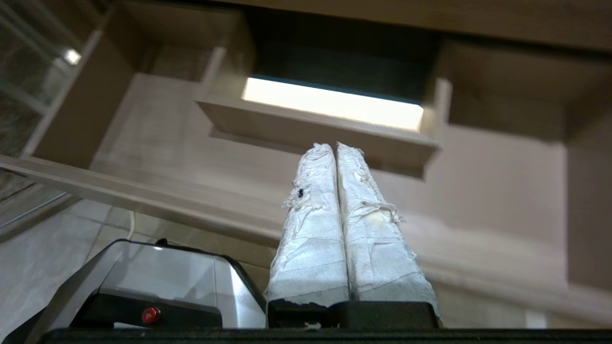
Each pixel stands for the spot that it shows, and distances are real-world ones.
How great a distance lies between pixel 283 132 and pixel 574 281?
0.526 meters

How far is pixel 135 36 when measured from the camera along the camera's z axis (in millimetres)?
693

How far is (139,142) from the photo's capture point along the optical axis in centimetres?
64.6

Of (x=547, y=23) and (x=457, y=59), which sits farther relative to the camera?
(x=457, y=59)

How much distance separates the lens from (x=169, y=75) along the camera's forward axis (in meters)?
0.690

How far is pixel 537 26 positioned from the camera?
0.437 meters

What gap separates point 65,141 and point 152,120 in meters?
0.160

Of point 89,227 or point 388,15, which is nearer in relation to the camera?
point 388,15

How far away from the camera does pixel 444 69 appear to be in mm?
520

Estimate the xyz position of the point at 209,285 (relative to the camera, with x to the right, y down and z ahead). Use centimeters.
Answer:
(-17.8, 19.7, 54.7)

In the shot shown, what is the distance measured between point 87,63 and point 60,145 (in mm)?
167

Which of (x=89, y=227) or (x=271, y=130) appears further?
(x=89, y=227)

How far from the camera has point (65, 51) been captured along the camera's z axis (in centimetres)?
67.6

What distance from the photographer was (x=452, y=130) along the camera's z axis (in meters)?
0.596

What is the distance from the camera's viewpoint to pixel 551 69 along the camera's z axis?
529 millimetres

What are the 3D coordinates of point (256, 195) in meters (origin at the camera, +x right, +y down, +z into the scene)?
(-0.102, 0.037, 0.587)

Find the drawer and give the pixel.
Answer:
[143,190]

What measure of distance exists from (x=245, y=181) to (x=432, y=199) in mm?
352
